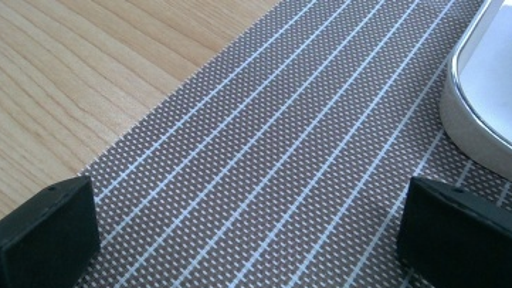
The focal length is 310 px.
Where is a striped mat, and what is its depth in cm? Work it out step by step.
Location: (288, 176)
Edge pixels: (84, 170), (488, 170)
Size in pixels = 488 − 84 = 404 px
Physical size ≈ 14.0 cm
Distance = focal length × physical size ÷ size in pixels = 310 × 14.0 ÷ 404 = 10.7 cm
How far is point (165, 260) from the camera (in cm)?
9.3
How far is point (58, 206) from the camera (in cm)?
6.7
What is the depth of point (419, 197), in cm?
7.4
